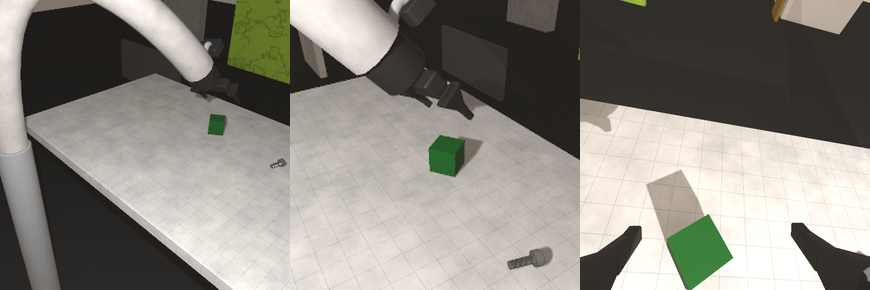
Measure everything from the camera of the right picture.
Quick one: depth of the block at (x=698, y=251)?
Approx. 16.0 cm

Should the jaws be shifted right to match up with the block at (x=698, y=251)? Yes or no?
No

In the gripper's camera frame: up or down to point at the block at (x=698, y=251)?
Down

